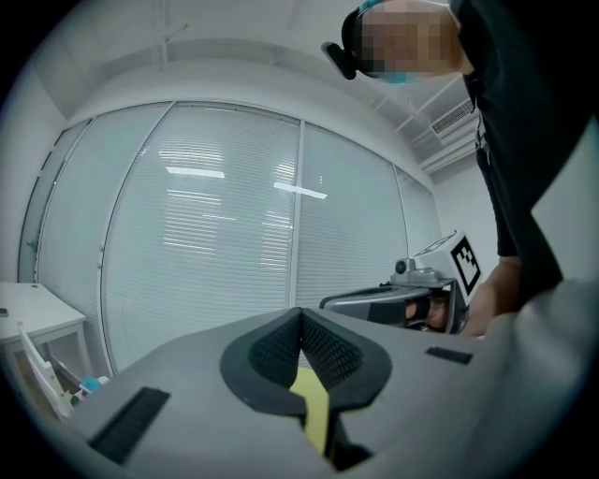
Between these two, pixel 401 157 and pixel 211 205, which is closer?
pixel 211 205

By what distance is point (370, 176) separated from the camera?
3.769ft

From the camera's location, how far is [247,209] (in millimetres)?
733

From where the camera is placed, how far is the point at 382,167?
1.26 m

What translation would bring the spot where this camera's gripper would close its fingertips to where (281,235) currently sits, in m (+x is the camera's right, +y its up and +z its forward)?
(-0.106, 0.072, 0.661)

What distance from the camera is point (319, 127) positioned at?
1.05m

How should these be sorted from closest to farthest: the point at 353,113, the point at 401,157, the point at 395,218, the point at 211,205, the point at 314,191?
the point at 211,205 < the point at 314,191 < the point at 395,218 < the point at 353,113 < the point at 401,157

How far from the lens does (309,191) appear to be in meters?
0.89

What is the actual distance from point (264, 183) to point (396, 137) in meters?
2.24

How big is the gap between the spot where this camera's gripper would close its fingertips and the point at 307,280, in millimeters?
691

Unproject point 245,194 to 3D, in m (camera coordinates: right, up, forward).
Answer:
(-0.299, 0.250, 0.744)

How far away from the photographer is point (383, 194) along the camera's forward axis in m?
1.17

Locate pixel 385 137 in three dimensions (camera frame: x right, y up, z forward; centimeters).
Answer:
(114.6, 135.5, 146.0)

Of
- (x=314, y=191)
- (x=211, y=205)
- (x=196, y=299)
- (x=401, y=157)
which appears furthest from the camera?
(x=401, y=157)

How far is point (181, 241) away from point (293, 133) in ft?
3.48

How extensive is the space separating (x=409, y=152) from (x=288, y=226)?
238.9 centimetres

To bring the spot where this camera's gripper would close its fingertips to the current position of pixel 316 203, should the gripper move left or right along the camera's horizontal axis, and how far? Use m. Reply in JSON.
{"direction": "right", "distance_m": 0.107}

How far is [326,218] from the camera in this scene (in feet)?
2.94

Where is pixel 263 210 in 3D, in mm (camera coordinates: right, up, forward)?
(-197, 154, 761)

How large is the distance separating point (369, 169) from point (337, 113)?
2.457 ft

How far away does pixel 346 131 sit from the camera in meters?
1.17

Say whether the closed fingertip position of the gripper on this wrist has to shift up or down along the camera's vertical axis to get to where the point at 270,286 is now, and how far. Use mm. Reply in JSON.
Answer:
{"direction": "down", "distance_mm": 197}

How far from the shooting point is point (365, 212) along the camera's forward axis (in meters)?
1.03

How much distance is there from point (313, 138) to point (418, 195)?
60.99 inches

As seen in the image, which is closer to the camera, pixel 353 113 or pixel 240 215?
pixel 240 215

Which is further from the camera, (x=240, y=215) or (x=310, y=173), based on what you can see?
(x=310, y=173)

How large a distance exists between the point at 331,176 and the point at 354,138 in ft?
2.10
